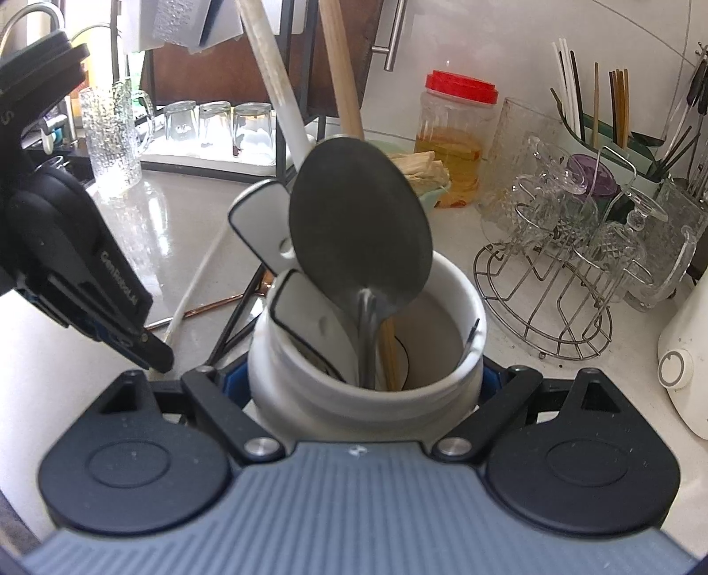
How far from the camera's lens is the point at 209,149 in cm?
44.2

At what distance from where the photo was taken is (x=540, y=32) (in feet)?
1.025

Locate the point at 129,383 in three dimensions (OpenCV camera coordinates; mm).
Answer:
(-65, 32, 73)

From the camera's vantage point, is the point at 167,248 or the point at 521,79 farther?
the point at 521,79

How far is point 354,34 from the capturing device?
0.347 m

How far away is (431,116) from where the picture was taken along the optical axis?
14.64 inches

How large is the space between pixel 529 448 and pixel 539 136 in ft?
1.370

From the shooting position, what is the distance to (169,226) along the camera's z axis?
0.325 m

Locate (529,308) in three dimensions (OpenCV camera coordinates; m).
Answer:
(0.168, 0.035, 0.290)

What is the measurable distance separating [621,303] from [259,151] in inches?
20.83

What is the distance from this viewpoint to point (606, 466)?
0.133ft

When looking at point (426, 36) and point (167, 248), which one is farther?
point (426, 36)

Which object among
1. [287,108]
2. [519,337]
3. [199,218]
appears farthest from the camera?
[199,218]

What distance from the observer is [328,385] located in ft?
0.247

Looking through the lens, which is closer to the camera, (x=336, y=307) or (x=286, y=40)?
(x=336, y=307)

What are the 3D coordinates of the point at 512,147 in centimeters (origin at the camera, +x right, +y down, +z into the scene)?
(20.6, -16.6, 38.2)

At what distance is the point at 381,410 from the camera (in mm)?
75

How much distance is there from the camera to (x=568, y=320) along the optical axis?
282 millimetres

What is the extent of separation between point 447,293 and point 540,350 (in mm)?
200

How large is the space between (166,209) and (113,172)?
0.428ft

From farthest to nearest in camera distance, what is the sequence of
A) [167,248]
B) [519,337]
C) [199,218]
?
1. [199,218]
2. [167,248]
3. [519,337]

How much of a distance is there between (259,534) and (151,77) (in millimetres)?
615

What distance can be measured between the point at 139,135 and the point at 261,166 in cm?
22.7
